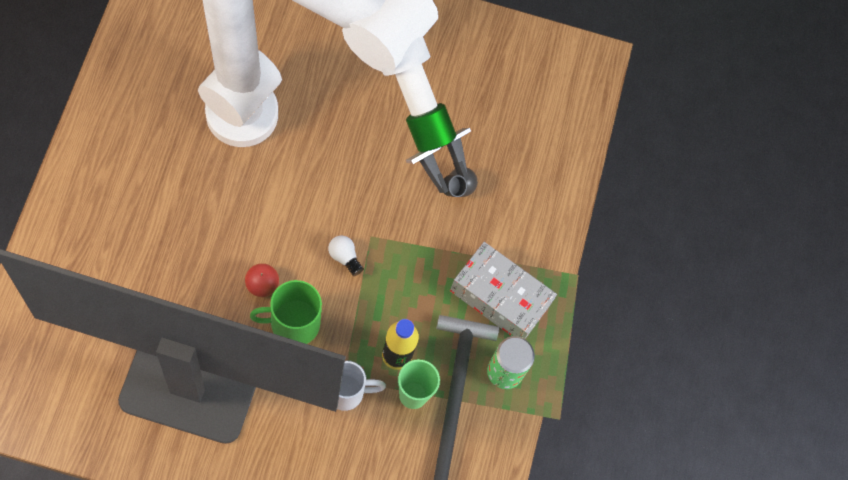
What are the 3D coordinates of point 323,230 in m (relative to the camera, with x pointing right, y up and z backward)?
(-0.186, 0.018, -2.461)

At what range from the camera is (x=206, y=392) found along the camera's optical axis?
7.627 feet

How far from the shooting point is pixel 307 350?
6.255ft

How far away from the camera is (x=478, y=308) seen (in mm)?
2419

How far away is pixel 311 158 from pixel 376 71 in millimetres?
225

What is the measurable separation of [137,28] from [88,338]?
0.623 metres

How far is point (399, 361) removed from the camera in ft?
7.641

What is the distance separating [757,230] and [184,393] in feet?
5.893

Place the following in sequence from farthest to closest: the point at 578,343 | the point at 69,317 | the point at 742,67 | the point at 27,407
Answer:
the point at 742,67 → the point at 578,343 → the point at 27,407 → the point at 69,317

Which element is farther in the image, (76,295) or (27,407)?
(27,407)

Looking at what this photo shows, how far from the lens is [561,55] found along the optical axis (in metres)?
2.637

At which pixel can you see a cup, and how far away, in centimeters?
[417, 383], 237.2 centimeters

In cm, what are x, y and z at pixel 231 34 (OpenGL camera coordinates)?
(-31.4, 33.5, -216.9)

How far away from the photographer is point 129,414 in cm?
230.6

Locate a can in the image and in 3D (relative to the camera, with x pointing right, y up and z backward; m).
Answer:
(510,362), at (0.148, -0.210, -2.280)

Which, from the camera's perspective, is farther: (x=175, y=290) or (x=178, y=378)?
(x=175, y=290)

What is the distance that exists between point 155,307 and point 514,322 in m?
0.704

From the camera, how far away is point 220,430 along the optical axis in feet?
7.559

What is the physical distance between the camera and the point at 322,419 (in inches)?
92.05
